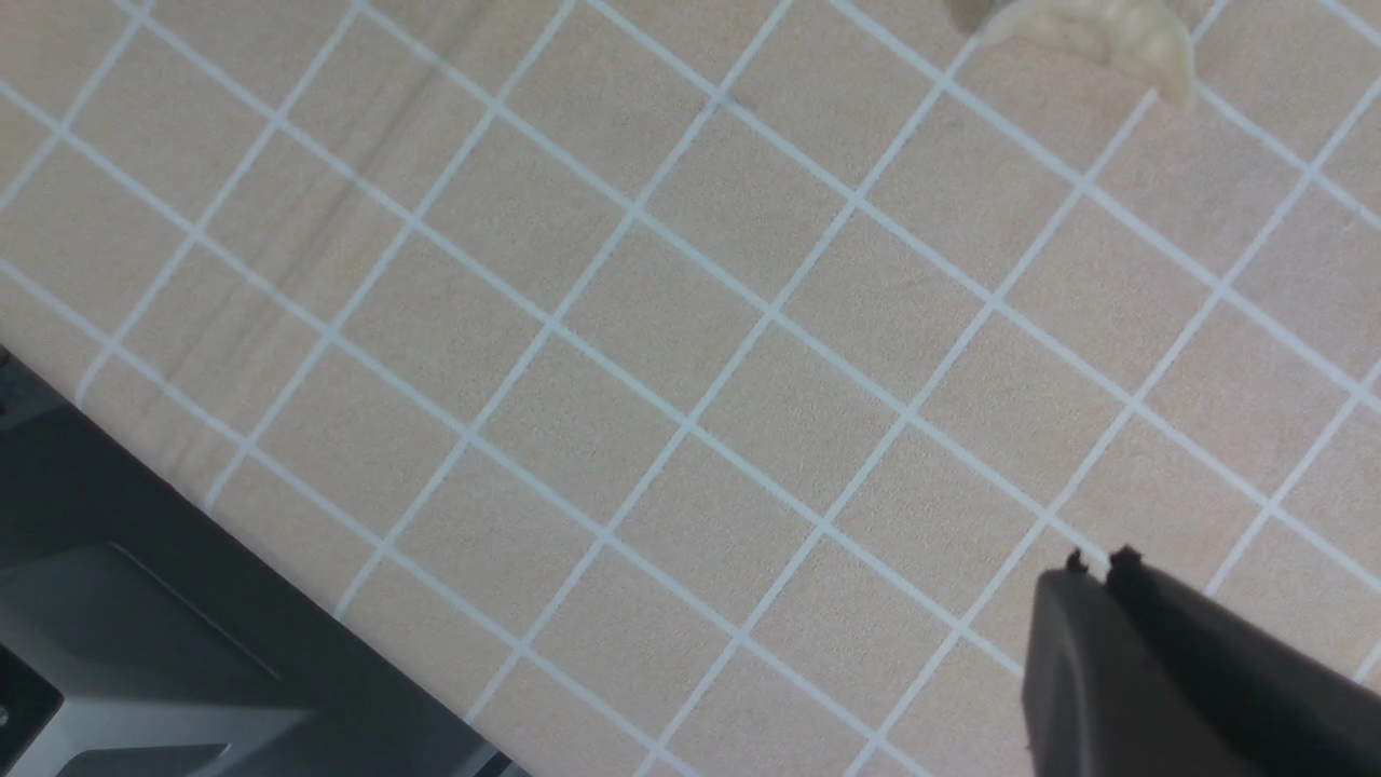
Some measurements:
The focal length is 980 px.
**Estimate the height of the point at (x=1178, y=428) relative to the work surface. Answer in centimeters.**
0.0

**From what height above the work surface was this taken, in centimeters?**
28.1

